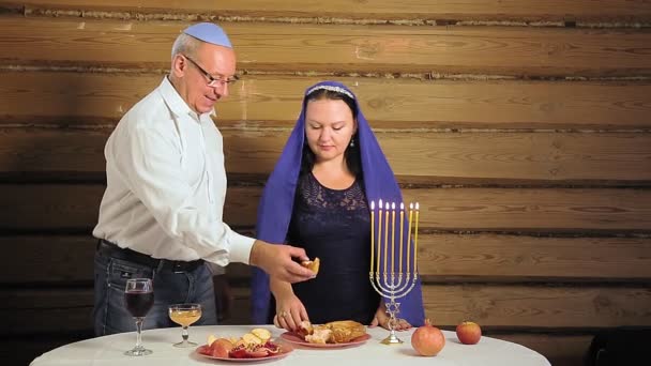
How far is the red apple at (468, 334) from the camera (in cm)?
340.4
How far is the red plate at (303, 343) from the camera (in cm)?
338.7
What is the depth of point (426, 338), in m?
3.19
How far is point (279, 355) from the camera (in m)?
3.13
